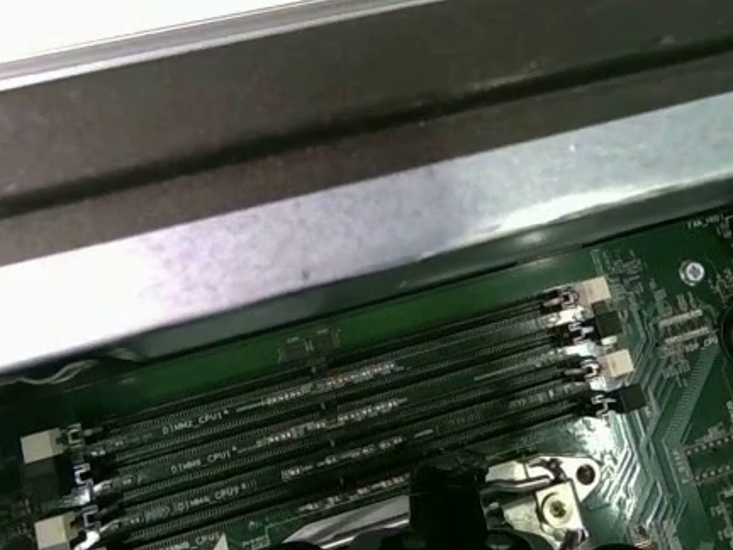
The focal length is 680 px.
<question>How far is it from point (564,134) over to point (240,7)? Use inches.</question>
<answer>7.9 in.</answer>
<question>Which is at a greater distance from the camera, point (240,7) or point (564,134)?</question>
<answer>Point (240,7).</answer>
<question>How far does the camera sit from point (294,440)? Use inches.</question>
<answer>7.5 in.</answer>
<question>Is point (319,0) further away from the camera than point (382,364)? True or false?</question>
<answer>True.</answer>
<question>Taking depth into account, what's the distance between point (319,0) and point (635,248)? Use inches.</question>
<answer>5.3 in.</answer>
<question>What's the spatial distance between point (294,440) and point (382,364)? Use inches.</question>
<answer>1.3 in.</answer>
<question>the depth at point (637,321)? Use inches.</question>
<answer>8.0 in.</answer>
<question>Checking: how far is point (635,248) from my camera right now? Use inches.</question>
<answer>8.1 in.</answer>
